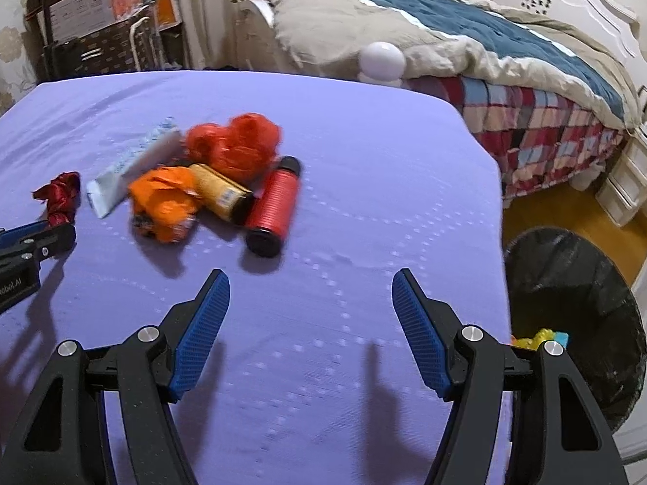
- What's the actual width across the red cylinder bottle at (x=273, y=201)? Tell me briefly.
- About 2.3 centimetres across.
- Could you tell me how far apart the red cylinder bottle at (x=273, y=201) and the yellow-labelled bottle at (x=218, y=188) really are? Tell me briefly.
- Approximately 3.5 centimetres.
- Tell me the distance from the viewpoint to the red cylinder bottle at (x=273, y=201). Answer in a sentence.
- The depth is 16.7 centimetres.
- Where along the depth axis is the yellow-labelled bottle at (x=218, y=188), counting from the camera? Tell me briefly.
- Around 17.2 centimetres.
